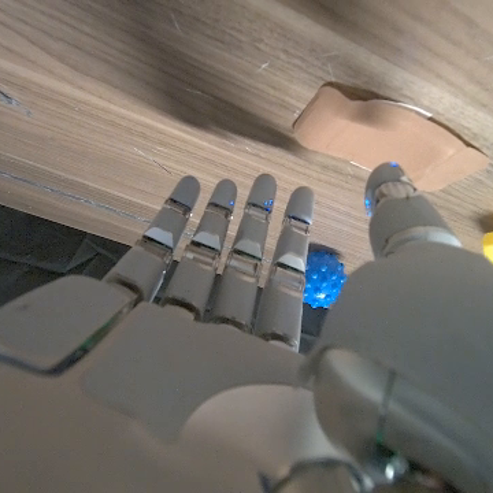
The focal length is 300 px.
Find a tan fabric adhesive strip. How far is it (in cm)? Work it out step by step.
Location: (371, 132)
Endpoints: (305, 108), (476, 170)
Size in pixels = √((476 − 305)² + (170 − 108)²) = 182 px
Actual size ≈ 9.9 cm
Distance from the camera = focal length × actual size / size in pixels = 300 × 9.9 / 182 = 16.3 cm
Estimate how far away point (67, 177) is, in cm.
35.8
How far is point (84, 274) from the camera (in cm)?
69.4
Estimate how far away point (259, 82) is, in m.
0.149
